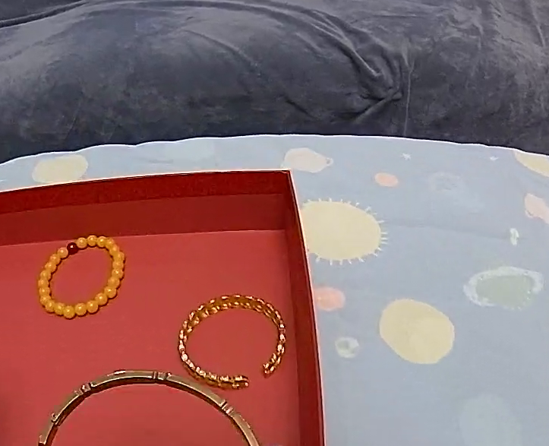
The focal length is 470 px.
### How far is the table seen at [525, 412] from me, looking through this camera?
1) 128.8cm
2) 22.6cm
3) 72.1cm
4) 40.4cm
2

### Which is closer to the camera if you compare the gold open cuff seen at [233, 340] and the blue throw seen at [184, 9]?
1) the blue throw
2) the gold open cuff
2

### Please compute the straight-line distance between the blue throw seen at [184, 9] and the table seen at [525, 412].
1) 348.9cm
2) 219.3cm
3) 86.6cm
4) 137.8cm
3

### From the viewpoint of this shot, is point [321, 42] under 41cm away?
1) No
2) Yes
1

